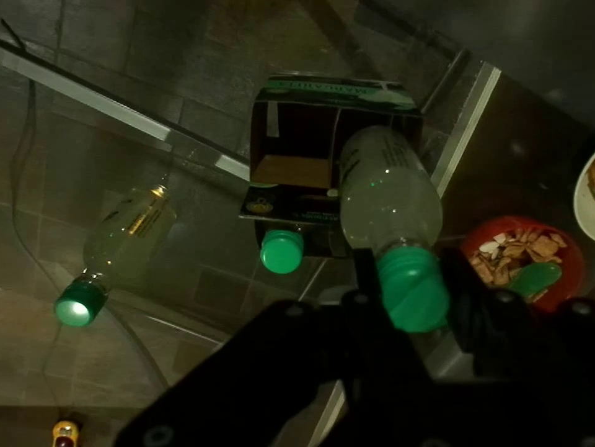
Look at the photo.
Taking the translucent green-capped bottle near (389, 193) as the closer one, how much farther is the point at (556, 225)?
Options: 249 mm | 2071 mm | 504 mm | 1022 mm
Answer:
249 mm
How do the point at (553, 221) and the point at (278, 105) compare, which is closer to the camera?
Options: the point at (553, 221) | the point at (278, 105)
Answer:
the point at (278, 105)
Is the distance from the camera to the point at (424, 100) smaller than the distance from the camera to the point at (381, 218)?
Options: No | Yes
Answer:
No
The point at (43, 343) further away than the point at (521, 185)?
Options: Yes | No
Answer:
Yes
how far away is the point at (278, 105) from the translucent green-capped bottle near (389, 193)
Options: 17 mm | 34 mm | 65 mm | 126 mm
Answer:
126 mm
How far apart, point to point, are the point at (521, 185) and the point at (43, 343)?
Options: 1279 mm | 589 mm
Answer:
589 mm
